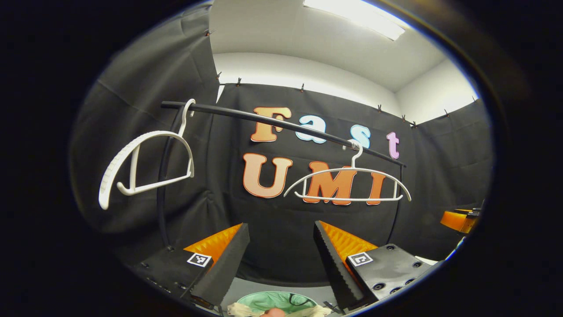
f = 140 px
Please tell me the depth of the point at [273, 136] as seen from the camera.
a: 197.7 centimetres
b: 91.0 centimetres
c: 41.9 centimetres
b: 91.0 centimetres
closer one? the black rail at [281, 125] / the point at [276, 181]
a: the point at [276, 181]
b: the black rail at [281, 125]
b: the black rail at [281, 125]
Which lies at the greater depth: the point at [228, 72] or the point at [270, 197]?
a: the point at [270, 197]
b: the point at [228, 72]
b: the point at [228, 72]
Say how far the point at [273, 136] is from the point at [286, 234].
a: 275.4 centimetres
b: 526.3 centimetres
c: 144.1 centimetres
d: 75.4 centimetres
d: 75.4 centimetres
